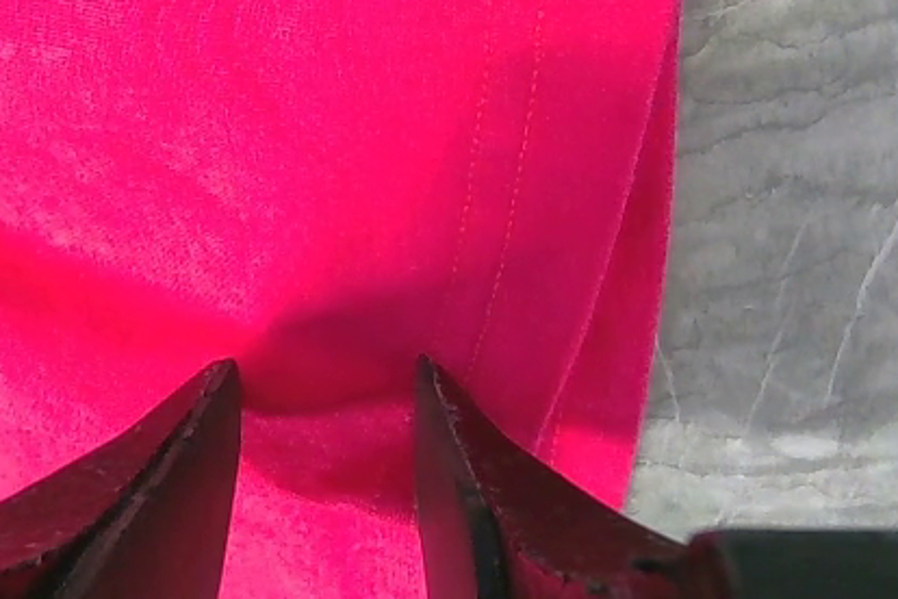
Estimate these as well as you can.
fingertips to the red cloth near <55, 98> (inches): 2.5
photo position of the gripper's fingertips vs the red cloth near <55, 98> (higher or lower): lower
